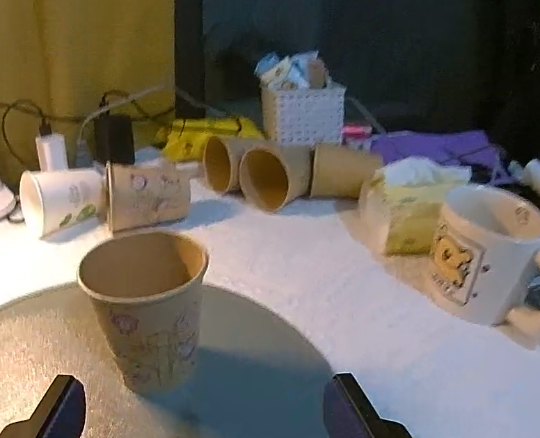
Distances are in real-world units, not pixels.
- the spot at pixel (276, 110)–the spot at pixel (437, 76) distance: 72 centimeters
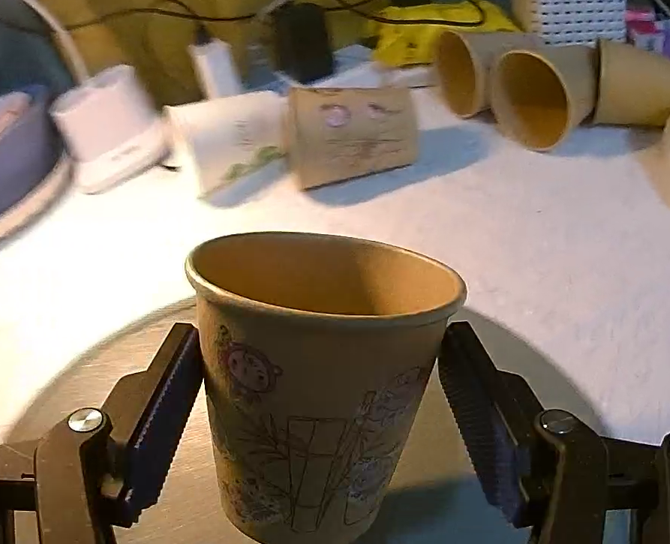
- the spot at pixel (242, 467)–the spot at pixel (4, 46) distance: 48 centimeters
